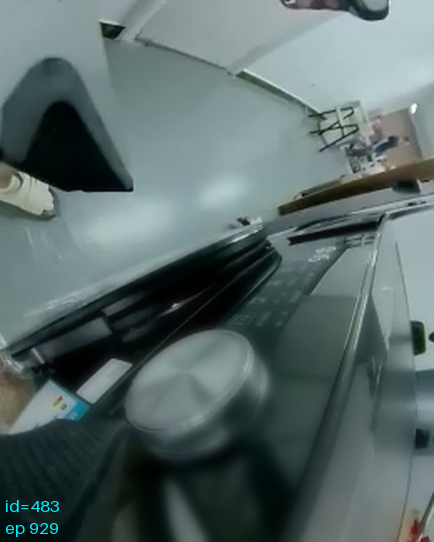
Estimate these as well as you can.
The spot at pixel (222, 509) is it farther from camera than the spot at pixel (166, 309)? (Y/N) N
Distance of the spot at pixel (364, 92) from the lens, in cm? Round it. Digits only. 276
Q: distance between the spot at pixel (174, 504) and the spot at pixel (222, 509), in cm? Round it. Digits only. 2
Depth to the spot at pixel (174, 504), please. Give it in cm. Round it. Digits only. 7
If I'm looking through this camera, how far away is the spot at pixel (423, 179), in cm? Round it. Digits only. 121
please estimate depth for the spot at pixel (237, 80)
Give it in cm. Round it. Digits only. 189
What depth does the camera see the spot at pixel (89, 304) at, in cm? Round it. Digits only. 23
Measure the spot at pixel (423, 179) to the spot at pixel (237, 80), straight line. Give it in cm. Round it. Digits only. 161
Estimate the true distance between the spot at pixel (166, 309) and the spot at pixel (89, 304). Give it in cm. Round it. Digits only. 7
